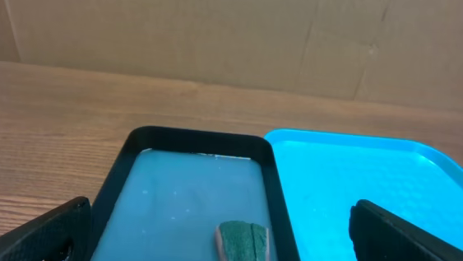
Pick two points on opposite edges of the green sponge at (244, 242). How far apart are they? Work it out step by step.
Real size ≈ 5.2 cm
Edge pixels: (215, 242), (270, 242)
Size in the image = 270 - 215 = 55 px
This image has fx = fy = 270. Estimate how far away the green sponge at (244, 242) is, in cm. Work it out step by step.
Distance from the camera = focal length * real size / size in the image = 270 * 5.2 / 55 = 25.5 cm
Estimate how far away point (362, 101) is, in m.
0.622
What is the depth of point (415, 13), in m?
0.542
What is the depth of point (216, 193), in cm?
32.4
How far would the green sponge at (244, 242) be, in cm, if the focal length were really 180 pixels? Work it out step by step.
Distance from the camera = focal length * real size / size in the image = 180 * 5.2 / 55 = 17.0 cm
